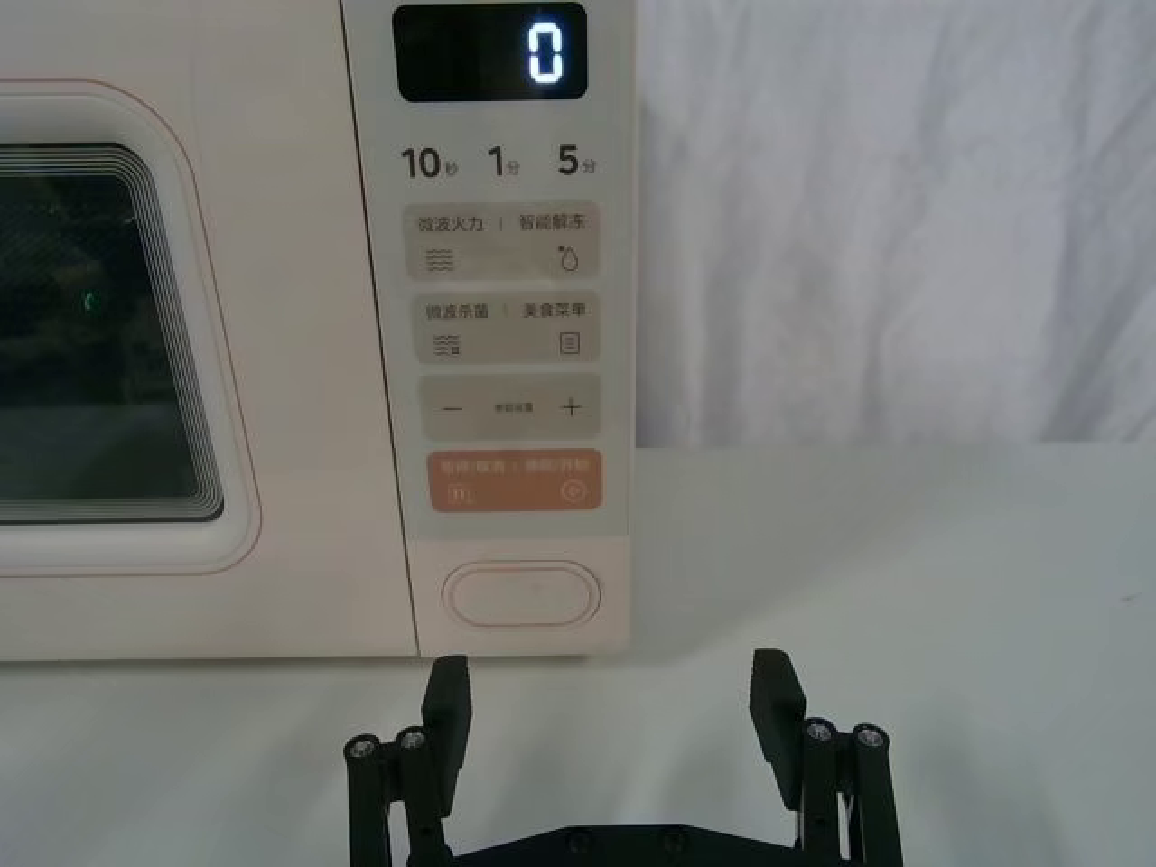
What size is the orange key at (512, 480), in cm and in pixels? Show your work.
Real size ≈ 5.9 cm
Opposite edges: (428, 482), (602, 478)
Apparent size = √((602 - 428)² + (482 - 478)²) = 174 px
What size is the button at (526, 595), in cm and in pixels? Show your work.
Real size ≈ 5.7 cm
Opposite edges: (443, 595), (598, 595)
Apparent size = 598 - 443 = 155 px
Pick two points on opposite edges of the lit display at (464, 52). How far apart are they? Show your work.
Real size ≈ 5.3 cm
Opposite edges: (395, 54), (586, 50)
Apparent size = √((586 - 395)² + (54 - 50)²) = 191 px
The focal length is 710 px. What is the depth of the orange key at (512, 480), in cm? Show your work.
Depth = focal length · real size / apparent size = 710 · 5.9 / 174 = 24.1 cm
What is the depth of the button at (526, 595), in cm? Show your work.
Depth = focal length · real size / apparent size = 710 · 5.7 / 155 = 26.1 cm
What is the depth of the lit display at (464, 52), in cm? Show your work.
Depth = focal length · real size / apparent size = 710 · 5.3 / 191 = 19.7 cm
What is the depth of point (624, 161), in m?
0.206
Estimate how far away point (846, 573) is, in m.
0.345
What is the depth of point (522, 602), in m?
0.264
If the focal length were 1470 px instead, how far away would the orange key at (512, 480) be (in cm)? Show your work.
Depth = focal length · real size / apparent size = 1470 · 5.9 / 174 = 49.8 cm
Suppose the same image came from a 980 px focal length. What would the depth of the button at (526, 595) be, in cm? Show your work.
Depth = focal length · real size / apparent size = 980 · 5.7 / 155 = 36.0 cm
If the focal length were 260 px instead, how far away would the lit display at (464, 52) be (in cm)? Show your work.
Depth = focal length · real size / apparent size = 260 · 5.3 / 191 = 7.2 cm
